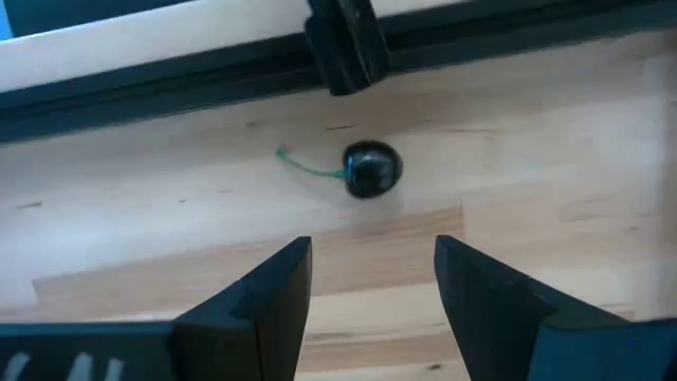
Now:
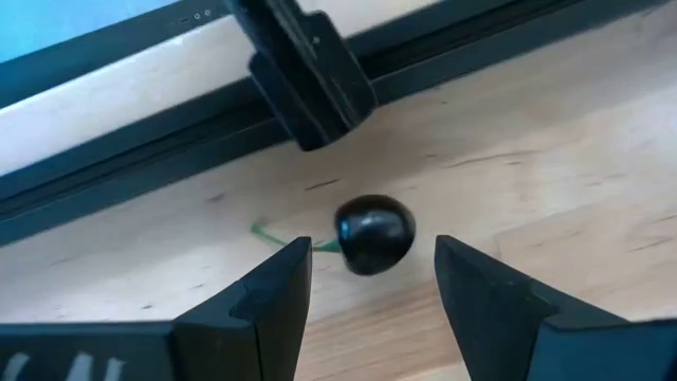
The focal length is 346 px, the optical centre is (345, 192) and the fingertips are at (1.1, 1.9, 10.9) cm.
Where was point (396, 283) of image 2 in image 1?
[380, 215]
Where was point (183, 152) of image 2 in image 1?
[232, 83]
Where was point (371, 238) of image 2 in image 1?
[367, 174]
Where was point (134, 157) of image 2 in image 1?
[188, 80]
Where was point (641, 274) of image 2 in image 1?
[566, 241]
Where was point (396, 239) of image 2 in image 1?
[386, 176]
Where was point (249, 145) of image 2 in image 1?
[287, 85]
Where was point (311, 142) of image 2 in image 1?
[340, 89]
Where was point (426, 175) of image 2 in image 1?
[420, 135]
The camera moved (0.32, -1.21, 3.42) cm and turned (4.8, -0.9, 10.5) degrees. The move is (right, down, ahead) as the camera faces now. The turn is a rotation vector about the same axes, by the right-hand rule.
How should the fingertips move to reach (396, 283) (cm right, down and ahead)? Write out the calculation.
Same point in image 1: (380, 215)
Lens distortion: small
Corrected for the turn = (380, 215) rotated by (-4.8, 0.9, -10.5) degrees = (392, 237)
Parallax in y = 237 − 283 = -46 px
Pixels from centre = 237 − 192 = 45 px
Depth = (focal length × move down − pixels from centre × move ahead) / parallax = (346 × (-1.21) − 45 × 3.42) / (-46) = (-418.66 − 153.9) / (-46) = -572.56 / (-46) = 12.4 cm
Right of the camera = (x − centre x) × depth / focal length = (396 − 345) × 12.4 / 346 = 1.8 cm
Down from the camera = (y − centre y) × depth / focal length = (283 − 192) × 12.4 / 346 = 3.3 cm
From the fingertips = (right, down, depth) − fingertips = (1.8, 3.3, 12.4) − (1.1, 1.9, 10.9) = (0.7, 1.4, 1.5) cm
Is that point where the fingertips would close? no
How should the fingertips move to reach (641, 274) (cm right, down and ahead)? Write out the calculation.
Same point in image 1: (566, 241)
Lens distortion: small
Corrected for the turn = (566, 241) rotated by (-4.8, 0.9, -10.5) degrees = (584, 229)
Parallax in x = 584 − 641 = -57 px
Pixels from centre = 584 − 345 = 239 px
Depth = (focal length × move right − pixels from centre × move ahead) / parallax = (346 × 0.32 − 239 × 3.42) / (-57) = (110.72 − 817.38) / (-57) = -706.66 / (-57) = 12.4 cm
Right of the camera ≈ 10.8 cm
Down from the camera ≈ 3.0 cm
From the fingertips = (right, down, depth) − fingertips = (10.8, 3.0, 12.4) − (1.1, 1.9, 10.9) = (9.7, 1.1, 1.5) cm
Is that point where the fingertips would close? no
